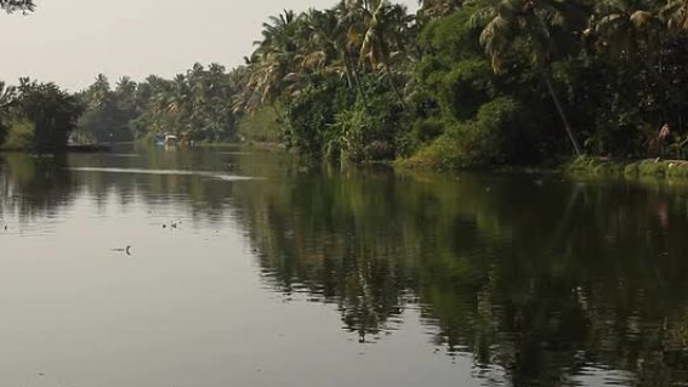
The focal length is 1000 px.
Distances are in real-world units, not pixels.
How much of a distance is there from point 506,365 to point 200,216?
23.4 m

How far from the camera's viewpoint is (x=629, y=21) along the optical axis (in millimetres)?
55336

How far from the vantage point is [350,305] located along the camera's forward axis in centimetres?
1861

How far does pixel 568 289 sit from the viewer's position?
20.1 metres

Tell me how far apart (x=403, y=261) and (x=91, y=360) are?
10755 millimetres

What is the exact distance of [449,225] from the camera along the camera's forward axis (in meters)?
31.7

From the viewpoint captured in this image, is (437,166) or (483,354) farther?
(437,166)

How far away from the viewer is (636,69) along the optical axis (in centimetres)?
5925

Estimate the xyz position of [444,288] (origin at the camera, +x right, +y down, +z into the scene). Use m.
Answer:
(2.03, 1.90, 20.10)

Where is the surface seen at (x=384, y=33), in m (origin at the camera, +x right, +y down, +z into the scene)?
(2.80, -11.20, 69.71)

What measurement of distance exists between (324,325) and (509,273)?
6513mm

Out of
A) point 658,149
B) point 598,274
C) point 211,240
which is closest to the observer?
point 598,274

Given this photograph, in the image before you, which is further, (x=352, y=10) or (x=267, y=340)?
(x=352, y=10)

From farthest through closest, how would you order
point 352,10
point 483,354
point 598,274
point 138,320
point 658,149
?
point 352,10 > point 658,149 > point 598,274 > point 138,320 > point 483,354

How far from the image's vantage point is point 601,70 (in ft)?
201

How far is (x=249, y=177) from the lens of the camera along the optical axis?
200 feet

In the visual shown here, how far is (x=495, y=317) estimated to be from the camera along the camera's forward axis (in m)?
17.3

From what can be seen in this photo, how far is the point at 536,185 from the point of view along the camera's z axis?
4985 centimetres

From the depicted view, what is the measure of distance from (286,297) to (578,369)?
284 inches

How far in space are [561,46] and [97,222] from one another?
36.0 meters

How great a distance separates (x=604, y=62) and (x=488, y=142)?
8.48 m

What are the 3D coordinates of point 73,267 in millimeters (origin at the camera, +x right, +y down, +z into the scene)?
(-6467, 1769, 23701)

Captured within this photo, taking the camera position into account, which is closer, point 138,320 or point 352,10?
point 138,320
